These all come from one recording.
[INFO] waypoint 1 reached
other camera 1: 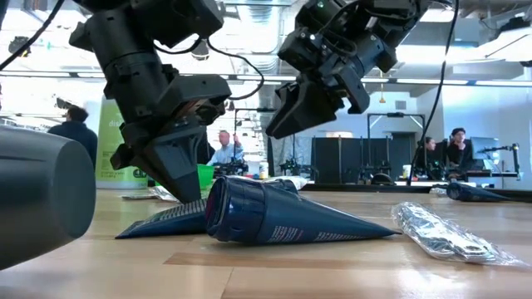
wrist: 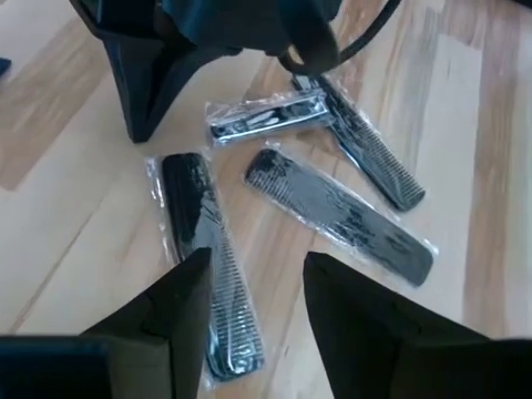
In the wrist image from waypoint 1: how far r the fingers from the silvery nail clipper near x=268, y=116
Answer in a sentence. The silvery nail clipper near x=268, y=116 sits 15.7 cm from the gripper's fingertips.
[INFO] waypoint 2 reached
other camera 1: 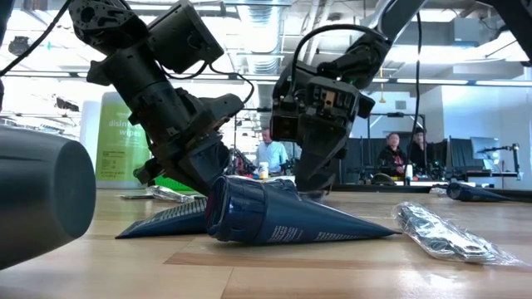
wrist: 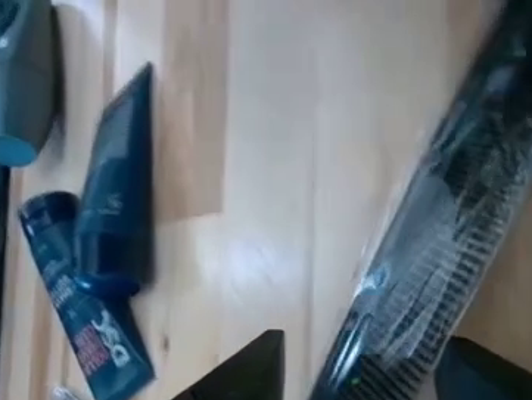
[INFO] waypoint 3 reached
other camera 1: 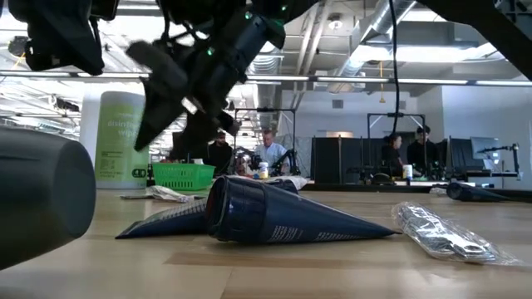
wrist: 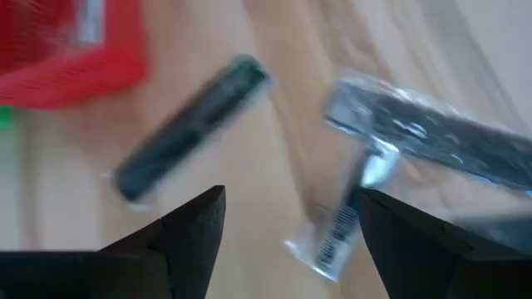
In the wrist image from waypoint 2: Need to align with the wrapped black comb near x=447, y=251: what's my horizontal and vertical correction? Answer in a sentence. The planar move that aligns the end effector with the wrapped black comb near x=447, y=251 is 1.8 cm right and 2.2 cm up.
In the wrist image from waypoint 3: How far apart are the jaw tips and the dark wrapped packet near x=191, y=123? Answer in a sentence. The gap between the jaw tips and the dark wrapped packet near x=191, y=123 is about 10.6 cm.
